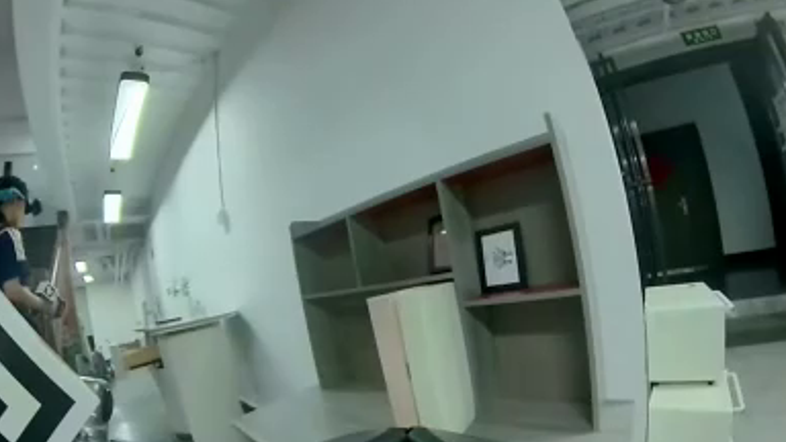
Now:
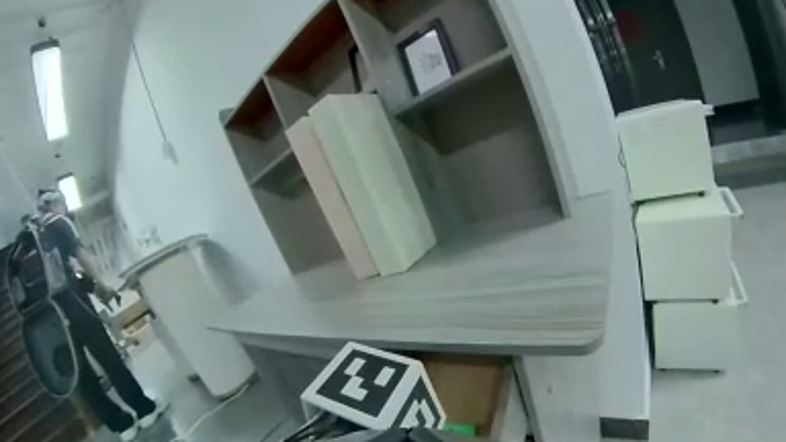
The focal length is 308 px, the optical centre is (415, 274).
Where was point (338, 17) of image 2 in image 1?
[432, 197]
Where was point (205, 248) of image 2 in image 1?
[233, 320]
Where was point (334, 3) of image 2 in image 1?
[432, 186]
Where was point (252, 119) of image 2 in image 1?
[322, 241]
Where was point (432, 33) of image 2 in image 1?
[509, 233]
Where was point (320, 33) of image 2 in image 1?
[409, 199]
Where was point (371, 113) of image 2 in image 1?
[448, 305]
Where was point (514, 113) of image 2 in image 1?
[567, 323]
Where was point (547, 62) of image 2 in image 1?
[603, 285]
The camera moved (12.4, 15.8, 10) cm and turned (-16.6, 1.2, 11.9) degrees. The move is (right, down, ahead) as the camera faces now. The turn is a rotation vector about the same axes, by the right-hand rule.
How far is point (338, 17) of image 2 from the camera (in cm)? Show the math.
Same point in image 1: (432, 197)
Lens distortion: too large to triangulate
Estimated depth: about 55.3 cm
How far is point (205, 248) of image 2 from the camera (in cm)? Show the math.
Same point in image 1: (233, 320)
Lens distortion: too large to triangulate
Estimated depth: about 166.2 cm
